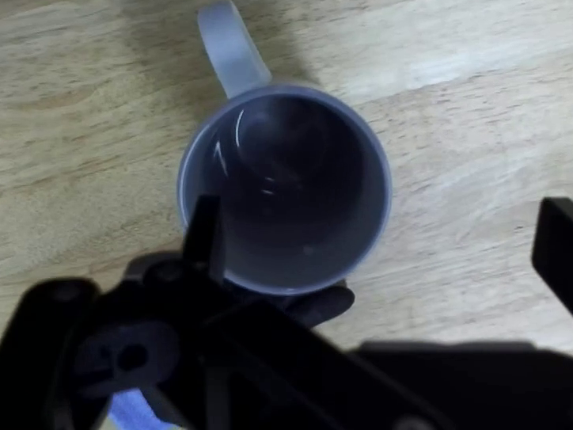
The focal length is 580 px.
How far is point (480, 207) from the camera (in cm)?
36.1
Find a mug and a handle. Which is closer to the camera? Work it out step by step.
Mug: pixel (283, 154), depth ≈ 34.8 cm
Handle: pixel (241, 70), depth ≈ 23.9 cm
Comparison: 23.9 < 34.8
Closer to the camera: handle
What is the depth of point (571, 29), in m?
0.336
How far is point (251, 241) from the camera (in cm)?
27.1
